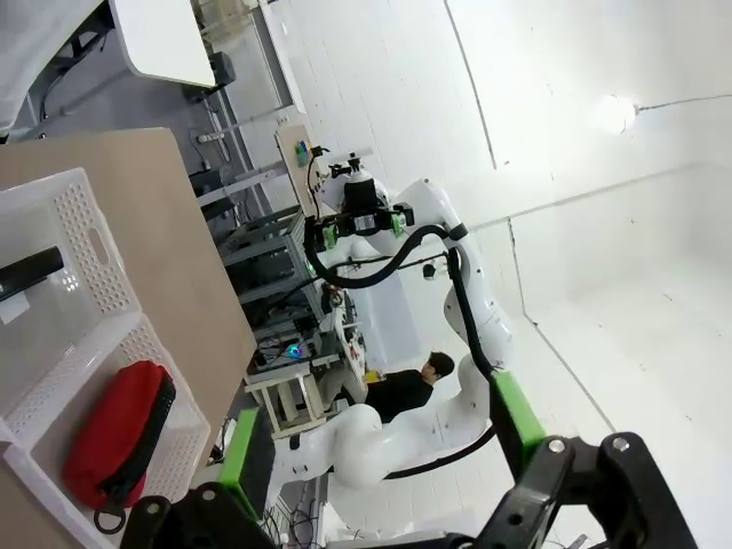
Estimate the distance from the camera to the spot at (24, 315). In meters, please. 0.37 metres
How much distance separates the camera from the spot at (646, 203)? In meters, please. 3.62 metres
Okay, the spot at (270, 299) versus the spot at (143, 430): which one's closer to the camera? The spot at (143, 430)
